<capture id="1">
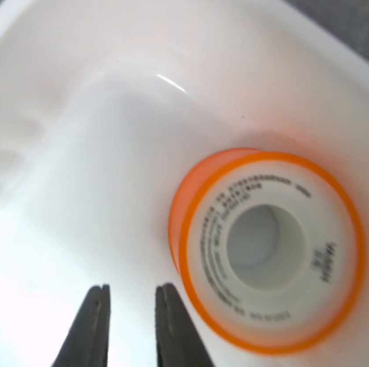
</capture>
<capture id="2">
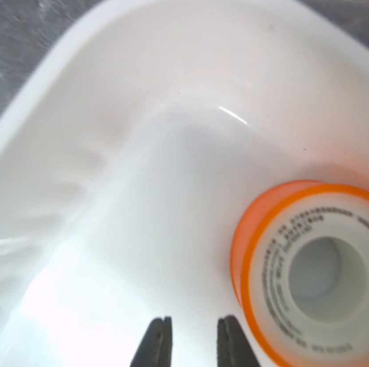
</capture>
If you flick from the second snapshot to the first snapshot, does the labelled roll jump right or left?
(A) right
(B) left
(B)
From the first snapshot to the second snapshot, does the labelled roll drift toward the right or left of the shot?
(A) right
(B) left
(A)
